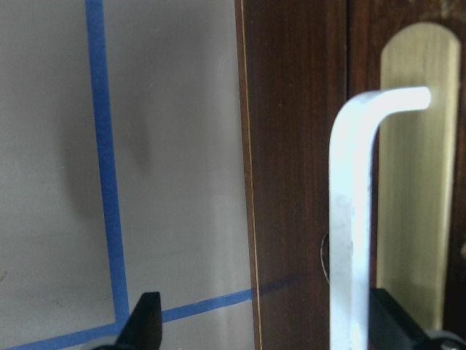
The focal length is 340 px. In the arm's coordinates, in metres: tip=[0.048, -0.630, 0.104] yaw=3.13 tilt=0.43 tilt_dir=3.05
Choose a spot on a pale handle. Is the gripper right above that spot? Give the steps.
Pale handle: pixel (349, 218)
Where the gripper would land: (193, 233)
Error right in the picture ~ 0.007 m
Error up in the picture ~ 0.050 m
Picture right, in the arm's axes = (cos(yaw), sin(yaw)) = (cos(3.13), sin(3.13)) = (-1.000, 0.012)
Picture up, in the arm's axes = (-sin(yaw), cos(yaw)) = (-0.012, -1.000)
Move = error right * picture right + error up * picture up = 0.007 * (-1.000, 0.012) + 0.050 * (-0.012, -1.000) = (-0.008, -0.050) m
New position = tip + move = (0.048, -0.630) + (-0.008, -0.050) = (0.040, -0.680) m
Length of the move = sqrt((-0.008)**2 + (-0.050)**2) = 0.051 m
Lined up (within 0.02 m)? 0.051 >= 0.02, so no
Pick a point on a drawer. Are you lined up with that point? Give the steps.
Drawer: pixel (362, 58)
Where the gripper would land: (193, 233)
Error right in the picture ~ 0.040 m
Error up in the picture ~ 0.107 m
Picture right, in the arm's axes = (cos(yaw), sin(yaw)) = (cos(3.13), sin(3.13)) = (-1.000, 0.012)
Picture up, in the arm's axes = (-sin(yaw), cos(yaw)) = (-0.012, -1.000)
Move = error right * picture right + error up * picture up = 0.040 * (-1.000, 0.012) + 0.107 * (-0.012, -1.000) = (-0.041, -0.107) m
New position = tip + move = (0.048, -0.630) + (-0.041, -0.107) = (0.007, -0.737) m
Length of the move = sqrt((-0.041)**2 + (-0.107)**2) = 0.115 m
Lined up (within 0.02 m)? 0.115 >= 0.02, so no
